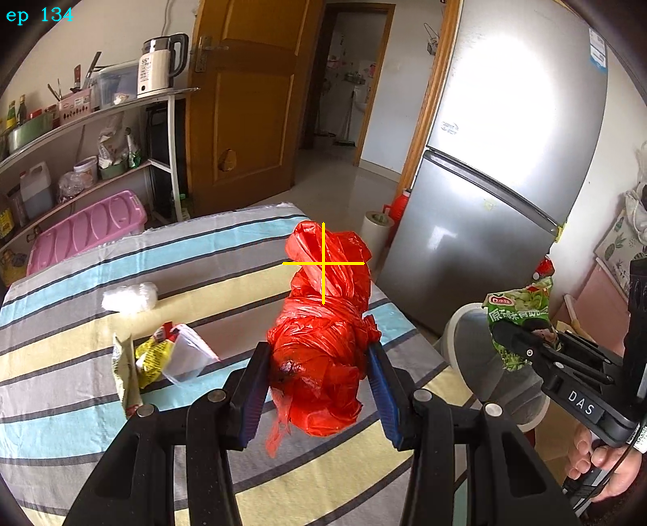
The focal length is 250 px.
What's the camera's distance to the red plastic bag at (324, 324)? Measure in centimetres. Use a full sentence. In this image, the depth of the red plastic bag at (324, 324) is roughly 10.6 centimetres.
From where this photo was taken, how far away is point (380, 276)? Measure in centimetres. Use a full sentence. The range from the camera to point (380, 276) is 94.7 centimetres.
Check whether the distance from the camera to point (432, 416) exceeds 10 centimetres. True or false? False.
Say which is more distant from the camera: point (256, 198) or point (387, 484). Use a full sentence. Seen from the camera, of point (256, 198) and point (387, 484) the further one is point (256, 198).
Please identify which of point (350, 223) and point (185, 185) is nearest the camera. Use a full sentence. Depth-wise, of point (350, 223) and point (185, 185), the nearer is point (185, 185).
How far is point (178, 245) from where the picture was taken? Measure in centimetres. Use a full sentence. The depth of point (178, 245) is 30.1 centimetres.
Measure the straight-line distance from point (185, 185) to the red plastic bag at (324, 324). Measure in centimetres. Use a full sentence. The vector from point (185, 185) to the red plastic bag at (324, 324) has a length of 121.8 centimetres.
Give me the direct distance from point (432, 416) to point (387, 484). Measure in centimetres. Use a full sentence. Going straight from point (432, 416) to point (387, 484) covers 14.2 centimetres.
